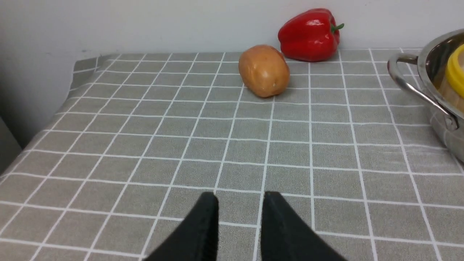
Prompt: To centre the lid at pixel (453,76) in a zoomed-in view, which direction should the image itself be dragged, right or left?
1) left 2) right
Response: 1)

Prompt: If paint floods the photo upward from the bottom, does the pepper at pixel (308,36) stay clear of it longer than the lid?
1) no 2) yes
Response: 2)

Prompt: Would pulling the lid to the right bring it closer to the centre of the photo?
1) yes 2) no
Response: 2)

Prompt: For a time-of-flight sensor at the lens, would the lid or the pepper at pixel (308,36) return its echo later? Pick the lid or the pepper at pixel (308,36).
1) the pepper 2) the lid
Response: 1)

